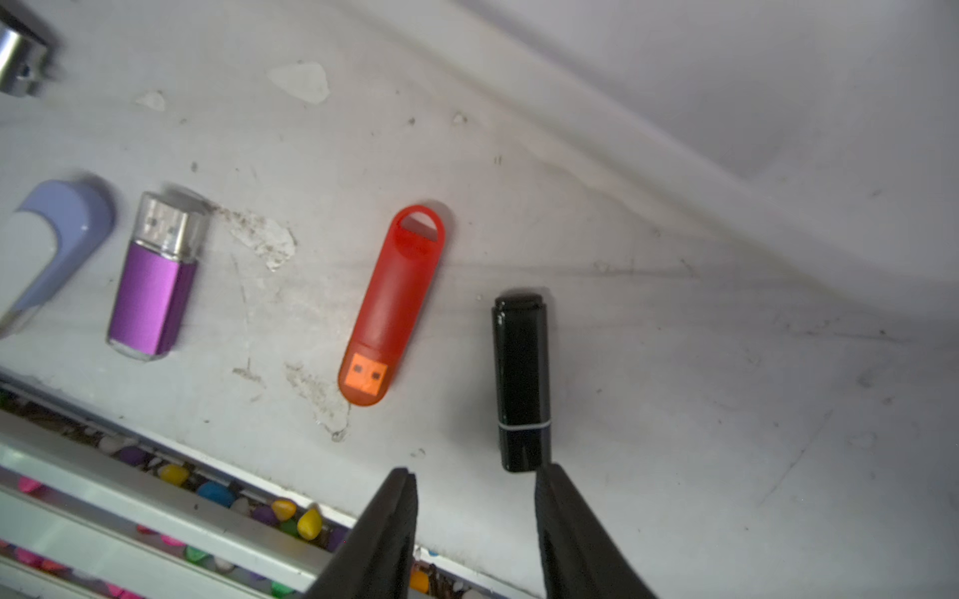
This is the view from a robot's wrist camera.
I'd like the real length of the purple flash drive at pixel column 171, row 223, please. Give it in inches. Around 2.1 inches, longest side.
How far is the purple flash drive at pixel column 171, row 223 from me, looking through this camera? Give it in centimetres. About 10.2 centimetres from the camera.
